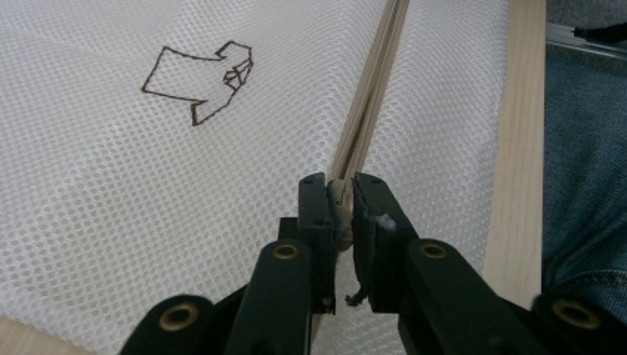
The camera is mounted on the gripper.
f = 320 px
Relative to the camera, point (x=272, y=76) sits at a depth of 193 mm.
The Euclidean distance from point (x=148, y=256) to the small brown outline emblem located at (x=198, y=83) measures 104 mm.
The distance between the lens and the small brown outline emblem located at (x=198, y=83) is 191 mm.
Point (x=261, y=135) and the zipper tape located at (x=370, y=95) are 65 mm apart.
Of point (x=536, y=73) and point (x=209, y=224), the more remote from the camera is point (x=536, y=73).
